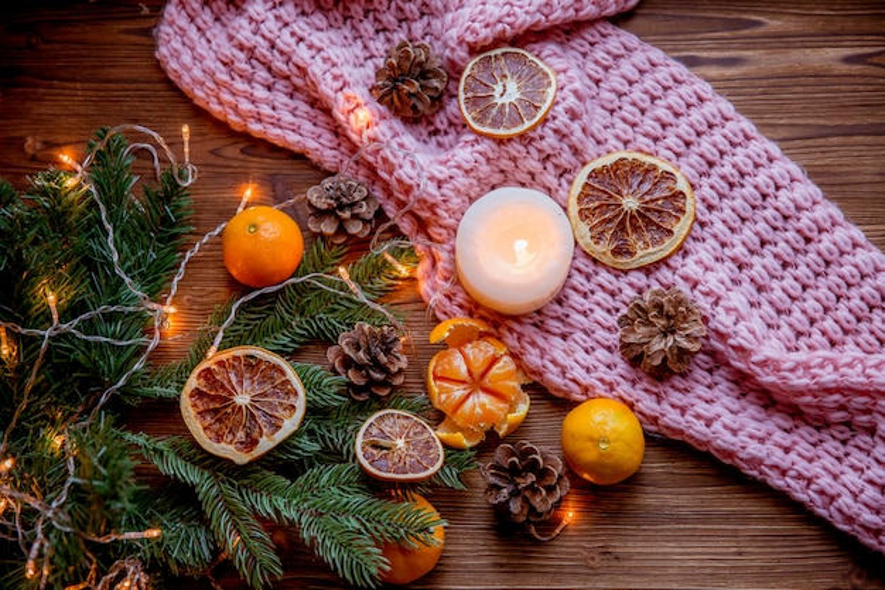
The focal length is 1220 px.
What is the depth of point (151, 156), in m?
0.781
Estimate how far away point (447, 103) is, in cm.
77.5
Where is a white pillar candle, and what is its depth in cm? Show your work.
Location: (513, 249)
Opposite edges: (502, 311), (526, 188)
Size in the image = √((526 − 502)² + (311 − 188)²) = 125 px
Real size ≈ 7.4 cm
Depth = focal length × real size ÷ size in the image = 1220 × 7.4 ÷ 125 = 72.2 cm
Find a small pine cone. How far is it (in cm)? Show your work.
Location: (525, 481)
Opposite edges: (481, 466), (564, 495)
Size in the image = √((564 − 481)² + (495 − 466)²) = 88 px
Real size ≈ 5.1 cm
Depth = focal length × real size ÷ size in the image = 1220 × 5.1 ÷ 88 = 70.7 cm
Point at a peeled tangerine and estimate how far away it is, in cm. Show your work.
Location: (474, 384)
Opposite edges: (458, 317), (484, 437)
Size in the image = √((484 − 458)² + (437 − 317)²) = 123 px
Real size ≈ 7.3 cm
Depth = focal length × real size ÷ size in the image = 1220 × 7.3 ÷ 123 = 72.4 cm
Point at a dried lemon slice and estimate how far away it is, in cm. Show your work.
Location: (242, 402)
Opposite edges: (184, 418), (303, 386)
Size in the image = √((303 − 184)² + (418 − 386)²) = 123 px
Real size ≈ 7.0 cm
Depth = focal length × real size ÷ size in the image = 1220 × 7.0 ÷ 123 = 69.4 cm
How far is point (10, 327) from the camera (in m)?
0.674
